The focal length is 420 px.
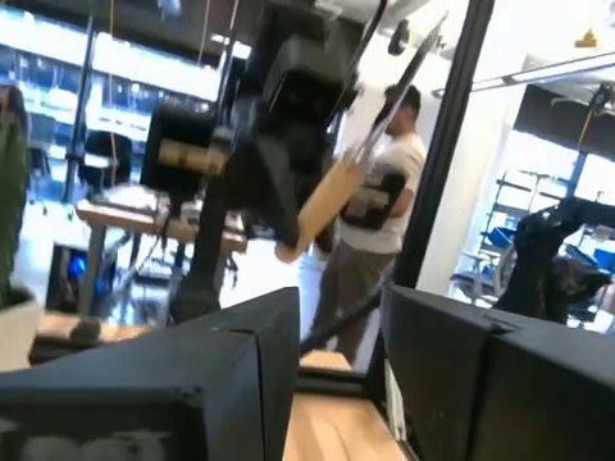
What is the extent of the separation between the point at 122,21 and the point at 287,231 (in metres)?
4.75

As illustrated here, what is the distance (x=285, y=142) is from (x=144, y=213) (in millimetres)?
1837

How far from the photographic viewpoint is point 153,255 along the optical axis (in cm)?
316.2

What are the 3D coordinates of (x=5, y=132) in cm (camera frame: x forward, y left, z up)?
(50.1, 36.9, 12.0)

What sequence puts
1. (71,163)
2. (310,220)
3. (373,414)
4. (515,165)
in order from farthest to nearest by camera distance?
(515,165) → (71,163) → (373,414) → (310,220)

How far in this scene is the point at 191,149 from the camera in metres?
0.26

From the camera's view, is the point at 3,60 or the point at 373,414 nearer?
the point at 373,414

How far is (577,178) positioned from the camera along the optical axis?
4.96m

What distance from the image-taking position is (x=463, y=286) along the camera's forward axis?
4.10 m

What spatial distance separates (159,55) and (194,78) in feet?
1.31

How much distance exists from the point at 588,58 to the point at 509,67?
0.74m

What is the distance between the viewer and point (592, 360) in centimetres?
5.1

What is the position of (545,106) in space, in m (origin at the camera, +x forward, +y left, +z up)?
(4.892, -2.805, 1.460)

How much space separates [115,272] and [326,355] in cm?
213.3

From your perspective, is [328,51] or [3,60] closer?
[328,51]

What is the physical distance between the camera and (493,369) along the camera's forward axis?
6.3cm

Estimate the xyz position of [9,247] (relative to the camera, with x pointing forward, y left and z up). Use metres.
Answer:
(0.527, 0.384, -0.022)

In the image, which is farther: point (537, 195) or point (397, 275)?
point (537, 195)

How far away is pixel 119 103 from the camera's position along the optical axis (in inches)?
165.19

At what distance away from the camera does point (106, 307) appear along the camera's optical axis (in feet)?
7.66

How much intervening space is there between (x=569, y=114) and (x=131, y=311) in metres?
5.20

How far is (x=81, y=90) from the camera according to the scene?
410.3 cm

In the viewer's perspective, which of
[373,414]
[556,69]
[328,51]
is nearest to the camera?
[328,51]
